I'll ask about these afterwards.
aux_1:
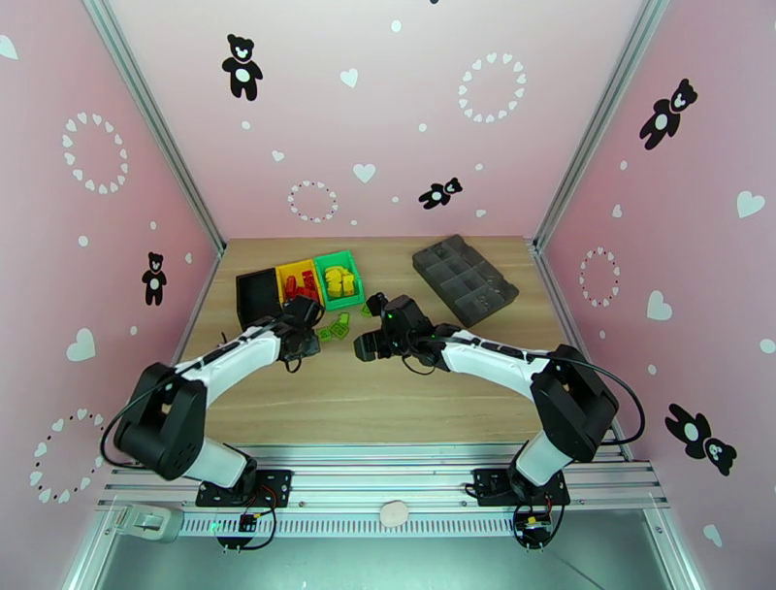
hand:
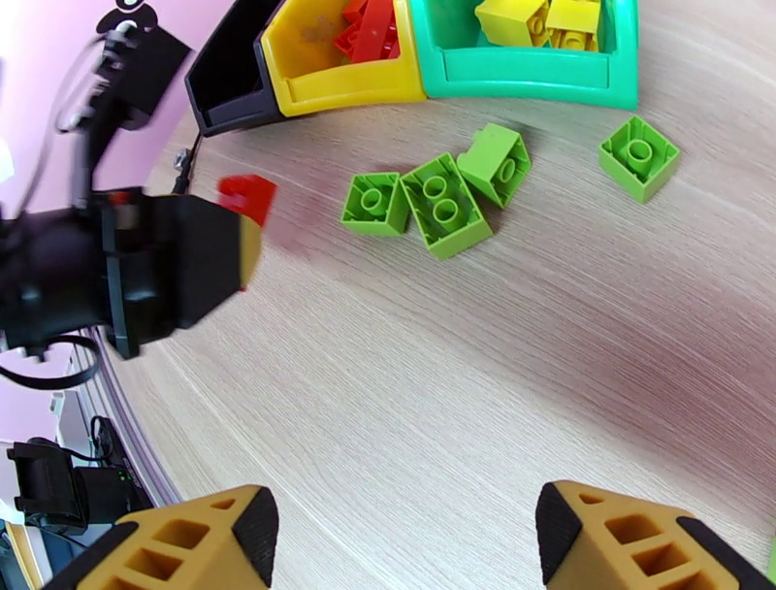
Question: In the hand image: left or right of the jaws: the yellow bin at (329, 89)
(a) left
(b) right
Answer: (a) left

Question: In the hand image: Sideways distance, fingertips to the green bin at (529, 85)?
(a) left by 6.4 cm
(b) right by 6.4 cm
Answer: (b) right by 6.4 cm

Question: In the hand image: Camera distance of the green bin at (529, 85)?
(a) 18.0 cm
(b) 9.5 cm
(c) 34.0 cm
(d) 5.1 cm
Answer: (a) 18.0 cm

